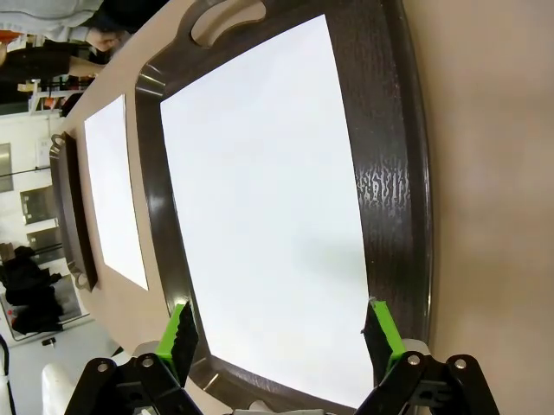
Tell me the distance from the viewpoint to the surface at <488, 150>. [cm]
Approx. 13.9 centimetres
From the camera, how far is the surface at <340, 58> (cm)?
Approx. 17.7 centimetres
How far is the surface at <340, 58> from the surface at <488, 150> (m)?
Approx. 0.105 metres
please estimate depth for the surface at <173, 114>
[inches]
Approx. 11.9 inches
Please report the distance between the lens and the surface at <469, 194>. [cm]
Approx. 15.0 centimetres
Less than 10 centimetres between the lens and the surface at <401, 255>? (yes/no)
No
